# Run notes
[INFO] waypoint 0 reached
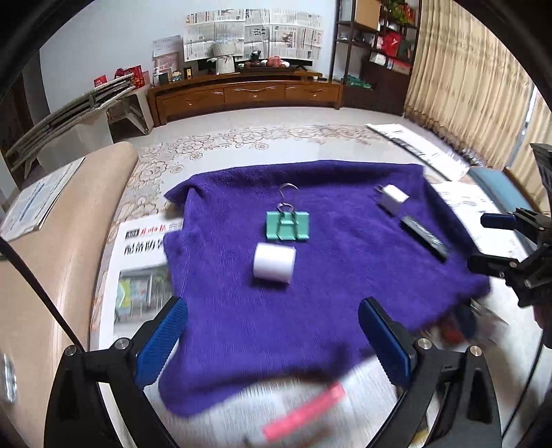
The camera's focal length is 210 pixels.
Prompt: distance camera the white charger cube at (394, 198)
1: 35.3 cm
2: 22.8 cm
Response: 2

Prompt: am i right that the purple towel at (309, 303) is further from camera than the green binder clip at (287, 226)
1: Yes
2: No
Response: 2

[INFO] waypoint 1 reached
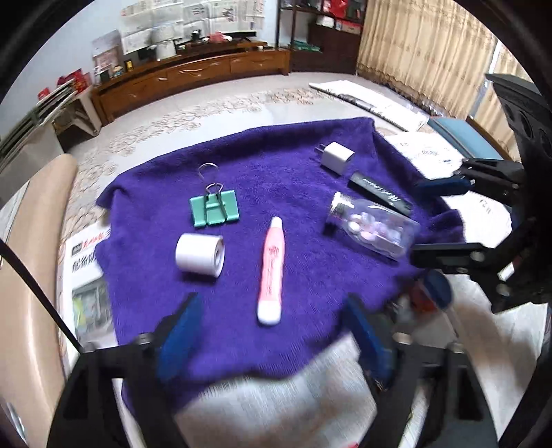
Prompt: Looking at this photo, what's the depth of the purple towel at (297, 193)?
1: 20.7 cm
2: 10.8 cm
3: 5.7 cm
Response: 1

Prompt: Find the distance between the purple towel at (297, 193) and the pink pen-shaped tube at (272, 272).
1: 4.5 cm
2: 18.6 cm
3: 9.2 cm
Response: 3

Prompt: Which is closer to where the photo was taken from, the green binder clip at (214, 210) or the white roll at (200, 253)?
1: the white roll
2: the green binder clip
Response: 1

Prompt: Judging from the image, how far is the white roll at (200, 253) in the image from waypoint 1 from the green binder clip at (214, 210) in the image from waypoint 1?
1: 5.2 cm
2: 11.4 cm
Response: 1

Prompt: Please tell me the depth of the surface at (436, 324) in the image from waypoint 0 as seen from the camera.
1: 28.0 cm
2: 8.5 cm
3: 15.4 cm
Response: 3

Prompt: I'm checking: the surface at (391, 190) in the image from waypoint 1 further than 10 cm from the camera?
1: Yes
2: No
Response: 1

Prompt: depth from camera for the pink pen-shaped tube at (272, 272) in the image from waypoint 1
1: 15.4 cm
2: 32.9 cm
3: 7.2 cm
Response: 1

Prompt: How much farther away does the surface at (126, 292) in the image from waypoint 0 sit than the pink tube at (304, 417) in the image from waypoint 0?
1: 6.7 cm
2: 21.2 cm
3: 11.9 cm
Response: 1

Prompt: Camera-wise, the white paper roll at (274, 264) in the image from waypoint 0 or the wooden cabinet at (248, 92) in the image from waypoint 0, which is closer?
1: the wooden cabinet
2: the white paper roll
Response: 2

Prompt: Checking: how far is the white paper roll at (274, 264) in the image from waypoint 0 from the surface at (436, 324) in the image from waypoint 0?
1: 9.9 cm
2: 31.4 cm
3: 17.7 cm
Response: 3

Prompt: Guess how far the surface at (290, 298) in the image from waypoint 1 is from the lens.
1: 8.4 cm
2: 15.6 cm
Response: 2

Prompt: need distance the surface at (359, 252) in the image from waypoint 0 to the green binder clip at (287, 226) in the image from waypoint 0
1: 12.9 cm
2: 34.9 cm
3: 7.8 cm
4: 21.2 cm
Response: 3

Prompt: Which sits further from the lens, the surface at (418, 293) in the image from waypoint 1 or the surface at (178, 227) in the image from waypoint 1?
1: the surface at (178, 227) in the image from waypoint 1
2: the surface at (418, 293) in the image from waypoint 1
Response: 1

